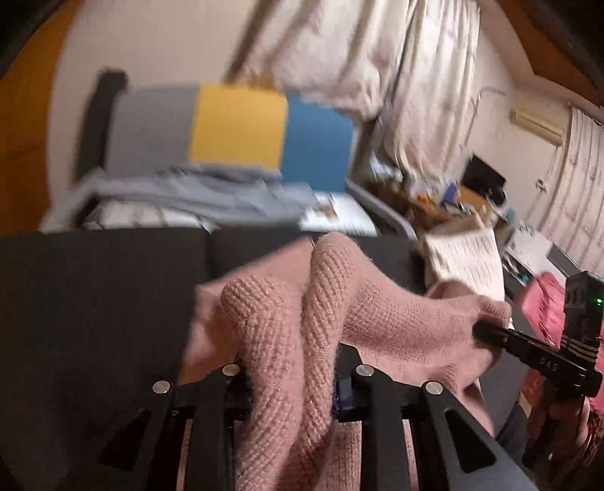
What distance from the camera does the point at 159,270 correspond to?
323 millimetres

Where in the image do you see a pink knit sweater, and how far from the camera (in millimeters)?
[396, 320], 122 millimeters

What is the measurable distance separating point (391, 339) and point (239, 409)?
96 mm

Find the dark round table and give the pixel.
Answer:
(93, 301)

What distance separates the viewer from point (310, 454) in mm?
61

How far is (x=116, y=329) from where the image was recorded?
0.22m

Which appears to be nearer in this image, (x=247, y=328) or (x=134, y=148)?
(x=247, y=328)

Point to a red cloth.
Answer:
(543, 301)

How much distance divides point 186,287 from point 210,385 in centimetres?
28.2

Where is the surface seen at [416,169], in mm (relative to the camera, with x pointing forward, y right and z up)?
(1415, 855, 662)

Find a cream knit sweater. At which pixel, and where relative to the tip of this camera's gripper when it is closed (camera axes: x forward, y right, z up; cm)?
(472, 261), offset (32.0, 42.8, 3.6)

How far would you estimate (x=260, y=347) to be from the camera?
73 millimetres

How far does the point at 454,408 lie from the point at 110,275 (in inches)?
16.31

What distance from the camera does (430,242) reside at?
0.48m

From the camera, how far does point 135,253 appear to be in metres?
0.34

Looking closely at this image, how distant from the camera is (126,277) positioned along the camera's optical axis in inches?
11.38

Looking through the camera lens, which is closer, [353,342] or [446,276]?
[353,342]

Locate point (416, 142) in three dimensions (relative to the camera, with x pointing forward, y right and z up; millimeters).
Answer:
(1312, 832, 830)

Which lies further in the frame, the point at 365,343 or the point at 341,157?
the point at 341,157

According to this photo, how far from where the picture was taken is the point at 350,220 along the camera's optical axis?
0.90 m

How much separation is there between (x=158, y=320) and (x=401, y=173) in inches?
61.12
